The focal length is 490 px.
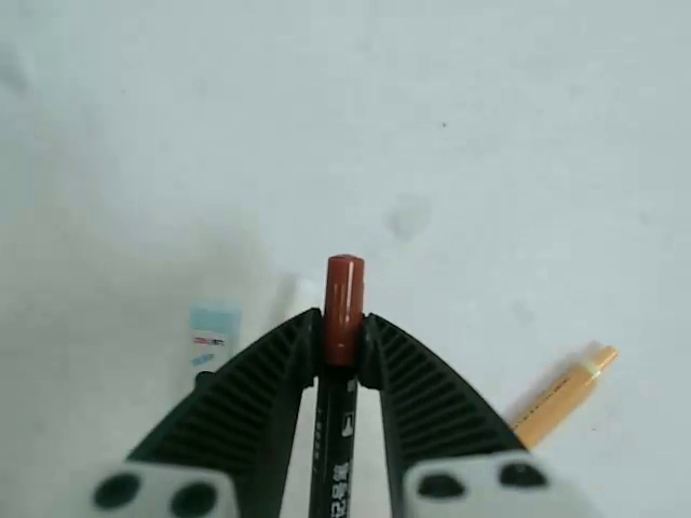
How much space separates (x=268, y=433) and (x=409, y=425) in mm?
27

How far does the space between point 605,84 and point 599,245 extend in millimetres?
65

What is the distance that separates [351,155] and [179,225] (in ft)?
0.244

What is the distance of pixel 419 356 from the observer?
113mm

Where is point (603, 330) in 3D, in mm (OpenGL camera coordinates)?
(105, -30, -207)

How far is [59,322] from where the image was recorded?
198 mm

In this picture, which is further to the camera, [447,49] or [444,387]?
[447,49]

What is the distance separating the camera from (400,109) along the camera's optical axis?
0.194m

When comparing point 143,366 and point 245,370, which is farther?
point 143,366

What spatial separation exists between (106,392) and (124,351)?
1.9 cm

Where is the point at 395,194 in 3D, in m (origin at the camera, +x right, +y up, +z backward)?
(0.016, 0.026, -0.198)

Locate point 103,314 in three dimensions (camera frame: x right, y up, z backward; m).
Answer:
(-0.102, -0.022, -0.198)

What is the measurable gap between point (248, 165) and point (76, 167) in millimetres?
67

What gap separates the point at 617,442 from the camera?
0.212 meters

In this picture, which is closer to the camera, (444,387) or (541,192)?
(444,387)

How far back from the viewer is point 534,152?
0.198m

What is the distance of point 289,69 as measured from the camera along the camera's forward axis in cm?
19.1

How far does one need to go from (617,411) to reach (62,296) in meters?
0.237

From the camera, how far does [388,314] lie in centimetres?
20.2

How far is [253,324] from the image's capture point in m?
0.199

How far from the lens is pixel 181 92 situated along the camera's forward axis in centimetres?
19.0
